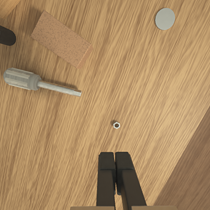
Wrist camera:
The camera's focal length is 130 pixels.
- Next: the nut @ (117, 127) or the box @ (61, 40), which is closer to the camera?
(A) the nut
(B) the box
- B
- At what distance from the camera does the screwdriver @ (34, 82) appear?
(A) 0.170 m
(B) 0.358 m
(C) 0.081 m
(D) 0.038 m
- A
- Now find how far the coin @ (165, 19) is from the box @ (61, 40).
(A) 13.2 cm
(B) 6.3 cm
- A
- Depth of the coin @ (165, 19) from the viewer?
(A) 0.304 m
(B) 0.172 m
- B
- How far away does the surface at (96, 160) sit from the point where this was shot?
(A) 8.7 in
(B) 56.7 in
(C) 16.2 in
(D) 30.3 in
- A
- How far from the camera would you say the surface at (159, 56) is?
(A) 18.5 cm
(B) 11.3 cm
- A
